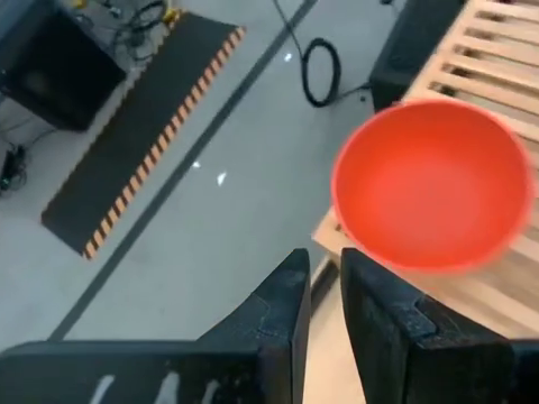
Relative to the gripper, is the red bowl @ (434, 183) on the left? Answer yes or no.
No.
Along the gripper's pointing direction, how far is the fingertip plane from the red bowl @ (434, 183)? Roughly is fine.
~22 centimeters.
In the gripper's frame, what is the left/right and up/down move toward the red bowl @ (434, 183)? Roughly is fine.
Right: 12 centimeters, then down: 4 centimeters.
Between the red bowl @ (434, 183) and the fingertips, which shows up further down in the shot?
The fingertips.
